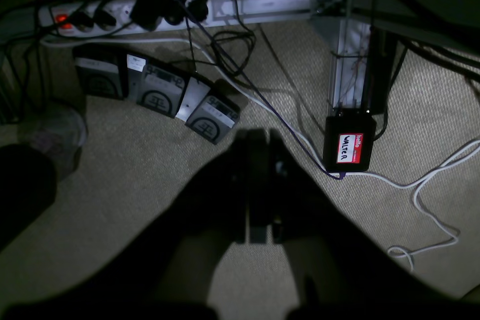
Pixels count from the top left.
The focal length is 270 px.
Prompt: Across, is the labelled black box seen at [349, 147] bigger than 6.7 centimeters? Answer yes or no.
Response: Yes.

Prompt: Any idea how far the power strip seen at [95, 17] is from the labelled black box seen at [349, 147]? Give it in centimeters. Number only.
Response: 54.3

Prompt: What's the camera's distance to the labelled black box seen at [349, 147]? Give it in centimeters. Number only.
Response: 57.5

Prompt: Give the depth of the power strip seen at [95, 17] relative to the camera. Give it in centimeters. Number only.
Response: 46.6

